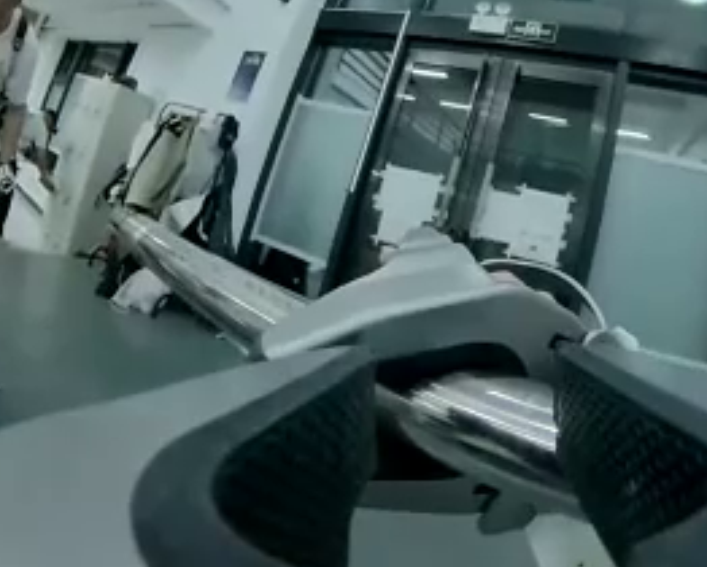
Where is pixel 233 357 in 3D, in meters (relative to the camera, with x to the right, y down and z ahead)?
(-0.797, 0.505, 2.909)

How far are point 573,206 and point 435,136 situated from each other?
1.10 metres

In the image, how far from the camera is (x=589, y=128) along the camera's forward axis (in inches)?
84.98

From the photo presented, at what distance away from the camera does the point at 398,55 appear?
9.124 feet

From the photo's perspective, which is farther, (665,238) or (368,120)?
(368,120)

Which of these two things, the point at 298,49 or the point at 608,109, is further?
the point at 298,49

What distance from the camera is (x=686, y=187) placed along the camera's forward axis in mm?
1916

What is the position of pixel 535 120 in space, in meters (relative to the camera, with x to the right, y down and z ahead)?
(1.176, -1.039, 2.341)

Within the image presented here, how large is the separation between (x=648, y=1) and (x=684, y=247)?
5.935ft

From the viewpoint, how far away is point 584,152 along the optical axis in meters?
2.19

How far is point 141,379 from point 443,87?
263.3cm

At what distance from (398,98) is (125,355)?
97.27 inches

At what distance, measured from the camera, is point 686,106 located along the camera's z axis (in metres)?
1.85

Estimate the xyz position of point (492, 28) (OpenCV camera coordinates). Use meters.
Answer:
(0.919, -1.766, 2.359)

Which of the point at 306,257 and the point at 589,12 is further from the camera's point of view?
the point at 306,257

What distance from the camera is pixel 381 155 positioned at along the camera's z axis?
296.5 cm

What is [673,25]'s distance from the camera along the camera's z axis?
182.1cm

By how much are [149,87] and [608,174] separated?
177.21 inches

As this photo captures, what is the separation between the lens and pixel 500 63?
2425 mm

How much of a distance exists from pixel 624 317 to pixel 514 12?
2.37 meters

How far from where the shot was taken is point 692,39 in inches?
69.62
